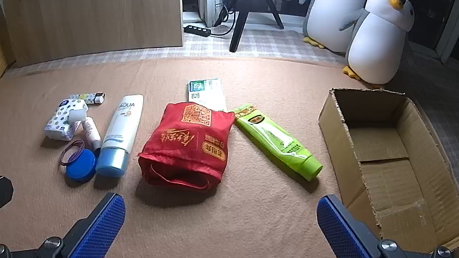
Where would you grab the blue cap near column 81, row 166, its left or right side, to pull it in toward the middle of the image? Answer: right
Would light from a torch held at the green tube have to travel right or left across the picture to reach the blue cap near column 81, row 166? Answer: left
